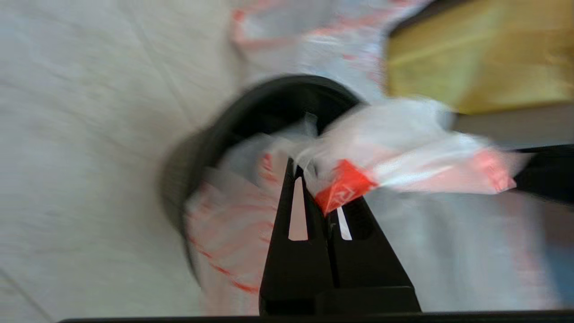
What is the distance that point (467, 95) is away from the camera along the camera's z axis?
654 mm

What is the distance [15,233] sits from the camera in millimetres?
357

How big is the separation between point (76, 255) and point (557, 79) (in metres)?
0.810

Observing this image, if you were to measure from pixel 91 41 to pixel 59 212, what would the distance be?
23.2 cm

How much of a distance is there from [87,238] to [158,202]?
10.4 cm

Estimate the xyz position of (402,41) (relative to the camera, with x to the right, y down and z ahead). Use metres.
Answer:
(0.247, -0.268, 0.623)

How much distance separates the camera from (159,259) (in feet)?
1.531

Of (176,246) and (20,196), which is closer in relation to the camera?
(20,196)

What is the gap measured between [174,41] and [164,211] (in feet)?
0.885

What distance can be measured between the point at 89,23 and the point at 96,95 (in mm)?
95

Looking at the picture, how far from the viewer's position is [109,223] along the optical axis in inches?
16.66

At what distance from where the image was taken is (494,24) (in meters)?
0.513

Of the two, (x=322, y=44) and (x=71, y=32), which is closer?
(x=71, y=32)

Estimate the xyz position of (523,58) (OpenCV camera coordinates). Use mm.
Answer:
(418, -192, 514)

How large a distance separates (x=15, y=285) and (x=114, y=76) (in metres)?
0.295

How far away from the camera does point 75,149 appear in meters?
0.393

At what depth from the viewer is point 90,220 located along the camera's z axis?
1.336ft

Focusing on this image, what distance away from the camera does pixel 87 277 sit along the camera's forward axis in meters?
0.406

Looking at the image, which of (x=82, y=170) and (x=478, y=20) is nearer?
(x=82, y=170)

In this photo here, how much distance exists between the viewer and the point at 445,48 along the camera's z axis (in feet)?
1.968

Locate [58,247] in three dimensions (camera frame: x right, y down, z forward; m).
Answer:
(-0.303, 0.108, 0.383)
